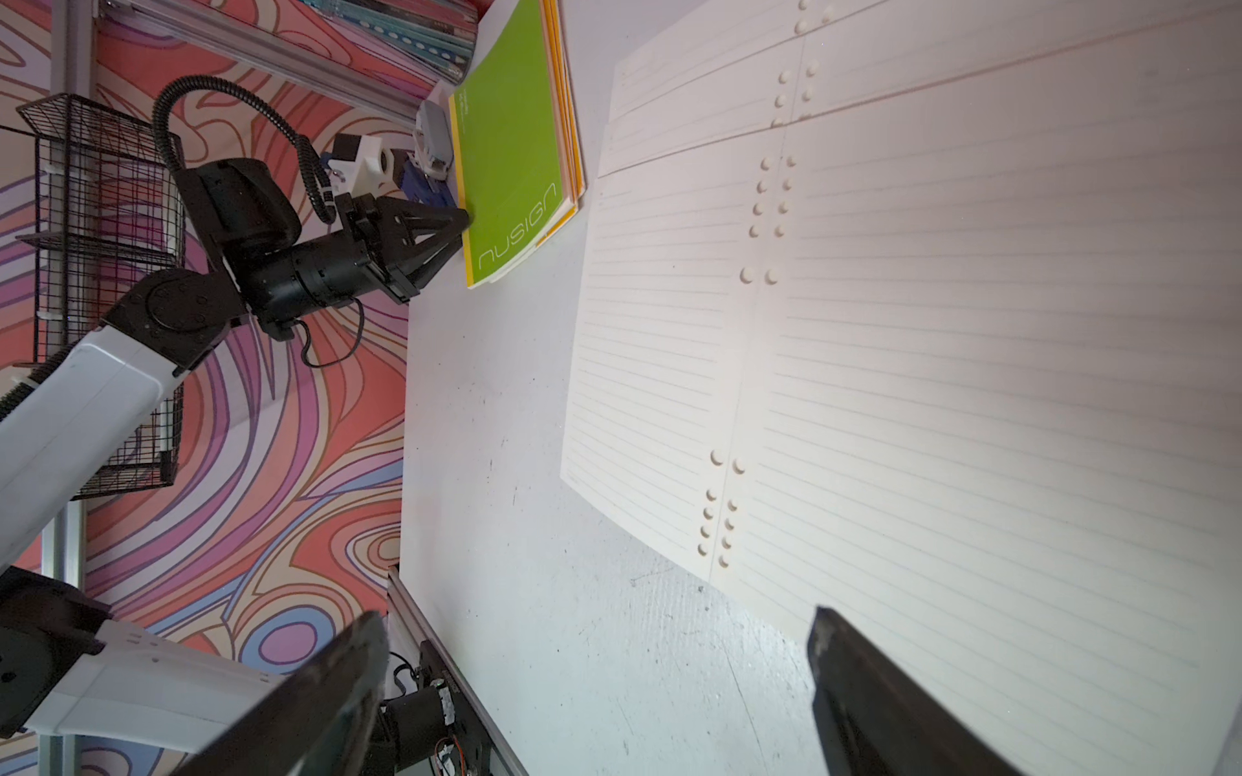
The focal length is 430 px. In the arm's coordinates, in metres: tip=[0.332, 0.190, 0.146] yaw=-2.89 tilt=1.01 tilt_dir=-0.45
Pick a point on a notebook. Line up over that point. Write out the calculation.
Notebook: at (512, 181)
Going straight down, the gripper lands at: (856, 547)
Offset right in the image: about -0.263 m
Offset up in the image: about 0.257 m
Image right, in the arm's axes = (cos(yaw), sin(yaw)) = (cos(-2.89), sin(-2.89)) = (-0.969, -0.249)
Image up, in the arm's axes = (-sin(yaw), cos(yaw)) = (0.249, -0.969)
Move = offset right * image right + offset up * image up = -0.263 * (-0.969, -0.249) + 0.257 * (0.249, -0.969) = (0.319, -0.184) m
Target = tip + move = (0.332, 0.190) + (0.319, -0.184) = (0.651, 0.006) m
Length of the move = sqrt(0.319^2 + (-0.184)^2) = 0.368 m
Lined up before moving (within 0.02 m)? 0.368 >= 0.02, so no
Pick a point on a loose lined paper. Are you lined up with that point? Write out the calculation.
Loose lined paper: at (941, 336)
Going straight down, the gripper lands at: (856, 547)
Offset right in the image: about 0.035 m
Offset up in the image: about 0.077 m
Image right, in the arm's axes = (cos(yaw), sin(yaw)) = (cos(-2.89), sin(-2.89)) = (-0.969, -0.249)
Image up, in the arm's axes = (-sin(yaw), cos(yaw)) = (0.249, -0.969)
Move = offset right * image right + offset up * image up = 0.035 * (-0.969, -0.249) + 0.077 * (0.249, -0.969) = (-0.015, -0.083) m
Target = tip + move = (0.332, 0.190) + (-0.015, -0.083) = (0.317, 0.107) m
Length of the move = sqrt((-0.015)^2 + (-0.083)^2) = 0.084 m
Lined up (within 0.02 m)? 0.084 >= 0.02, so no
